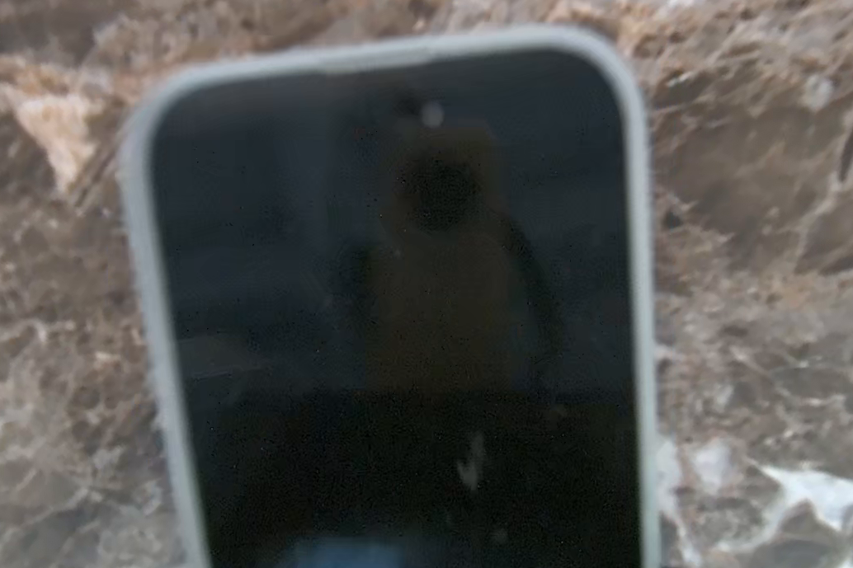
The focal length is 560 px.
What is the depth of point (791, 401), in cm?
9.5
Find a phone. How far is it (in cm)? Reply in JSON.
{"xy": [390, 204], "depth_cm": 8.3}
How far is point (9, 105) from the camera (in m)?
0.09
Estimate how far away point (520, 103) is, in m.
0.08
